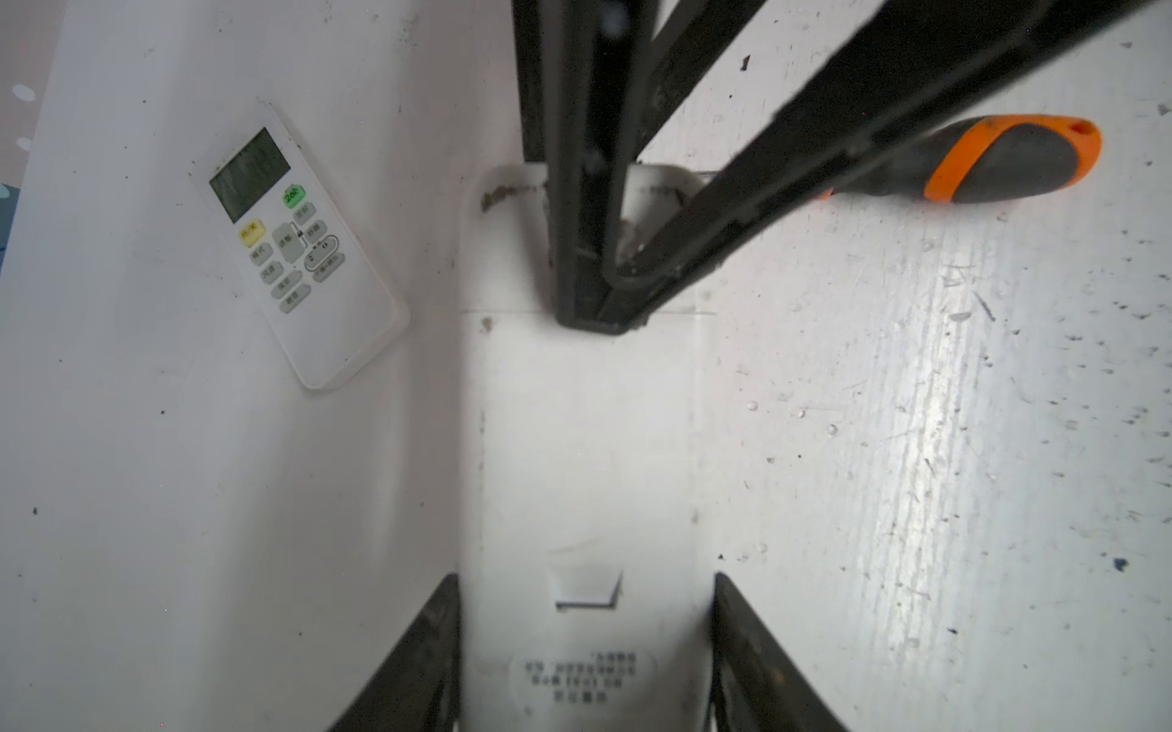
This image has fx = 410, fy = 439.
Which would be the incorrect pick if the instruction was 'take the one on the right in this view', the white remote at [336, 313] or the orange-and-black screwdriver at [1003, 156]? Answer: the white remote
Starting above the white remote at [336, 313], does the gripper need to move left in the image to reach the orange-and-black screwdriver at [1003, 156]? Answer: no
